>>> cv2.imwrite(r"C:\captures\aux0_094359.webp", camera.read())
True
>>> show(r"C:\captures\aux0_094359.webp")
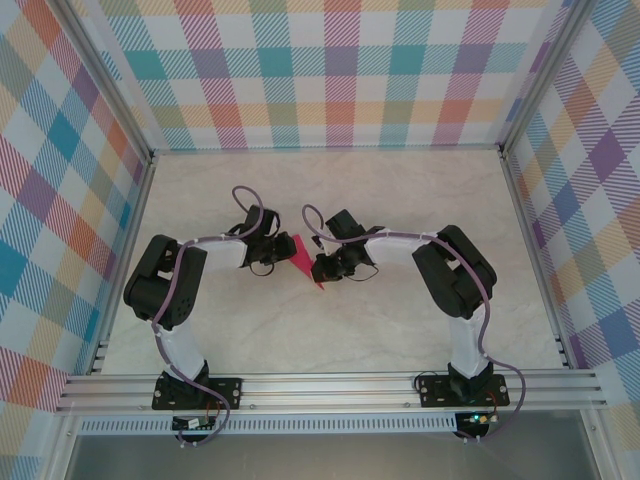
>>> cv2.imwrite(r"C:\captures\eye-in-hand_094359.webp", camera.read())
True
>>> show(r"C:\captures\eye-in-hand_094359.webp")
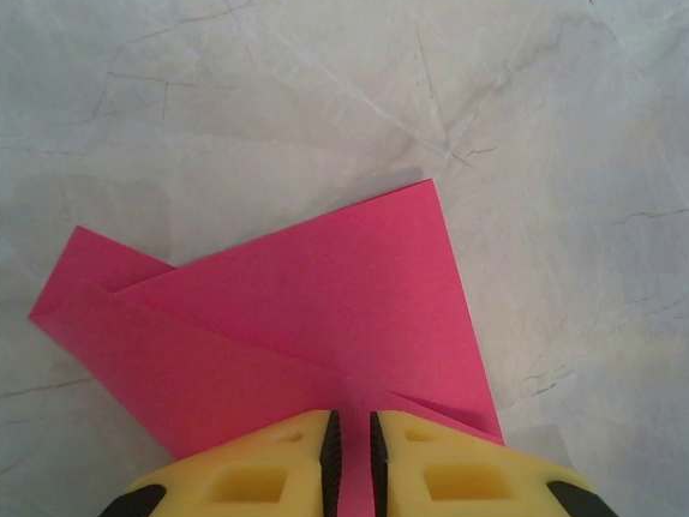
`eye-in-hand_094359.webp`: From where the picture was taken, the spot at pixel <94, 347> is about 7 cm away.
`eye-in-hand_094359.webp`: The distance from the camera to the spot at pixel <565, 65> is 13 cm.
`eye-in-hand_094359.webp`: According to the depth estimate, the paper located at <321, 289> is 9 cm from the camera.
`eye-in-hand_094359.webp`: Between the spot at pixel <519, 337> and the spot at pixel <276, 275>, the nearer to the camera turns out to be the spot at pixel <276, 275>.
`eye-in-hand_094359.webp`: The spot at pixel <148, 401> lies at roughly 8 cm from the camera.
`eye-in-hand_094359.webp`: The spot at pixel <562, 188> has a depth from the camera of 13 cm.
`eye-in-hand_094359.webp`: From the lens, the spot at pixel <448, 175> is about 11 cm away.
